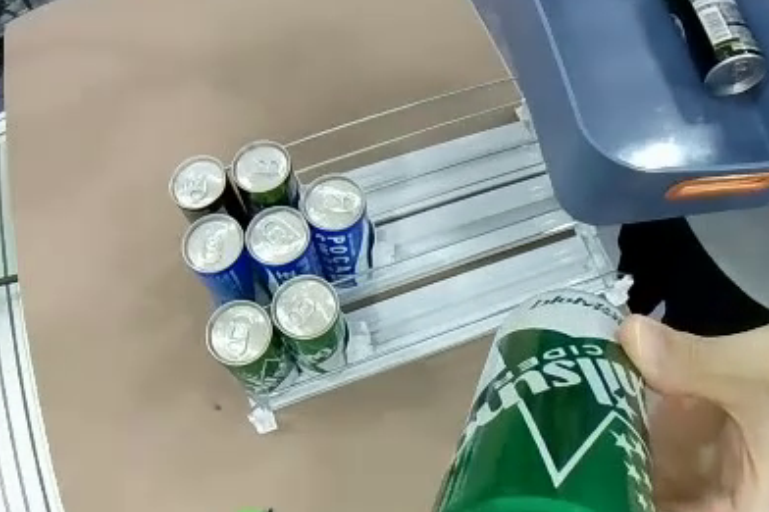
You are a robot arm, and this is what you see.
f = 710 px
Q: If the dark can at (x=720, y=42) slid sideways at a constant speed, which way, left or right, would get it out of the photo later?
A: left
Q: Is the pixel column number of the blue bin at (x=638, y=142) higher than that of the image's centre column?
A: yes
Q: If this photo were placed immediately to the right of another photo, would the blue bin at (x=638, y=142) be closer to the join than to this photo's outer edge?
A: no
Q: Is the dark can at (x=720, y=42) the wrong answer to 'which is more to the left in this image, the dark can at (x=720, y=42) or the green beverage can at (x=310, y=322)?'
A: yes
